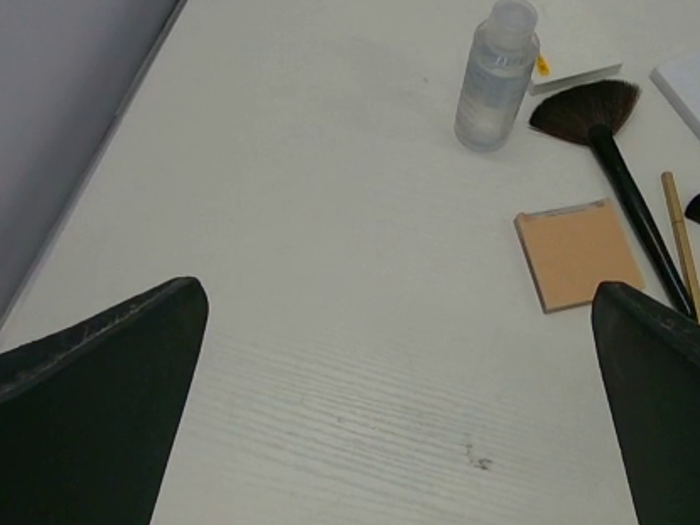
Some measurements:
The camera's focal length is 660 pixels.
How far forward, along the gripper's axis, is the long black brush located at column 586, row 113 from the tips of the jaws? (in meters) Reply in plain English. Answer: Something like 0.28 m.
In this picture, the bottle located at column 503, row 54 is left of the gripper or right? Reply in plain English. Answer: Right for the bottle located at column 503, row 54.
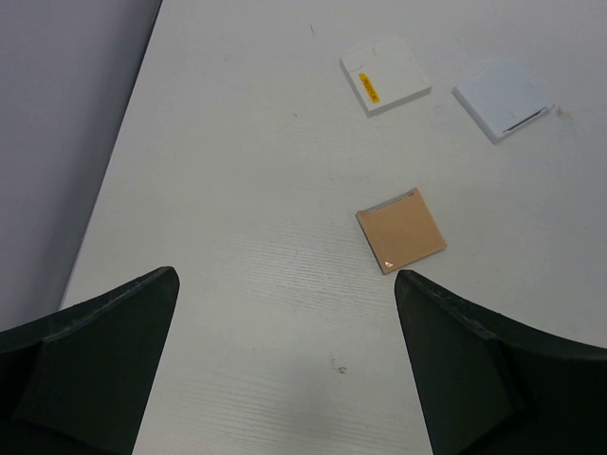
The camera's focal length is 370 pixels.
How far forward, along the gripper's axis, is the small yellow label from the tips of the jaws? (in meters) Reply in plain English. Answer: Something like 0.30 m.
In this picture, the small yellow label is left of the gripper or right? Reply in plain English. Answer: Right for the small yellow label.
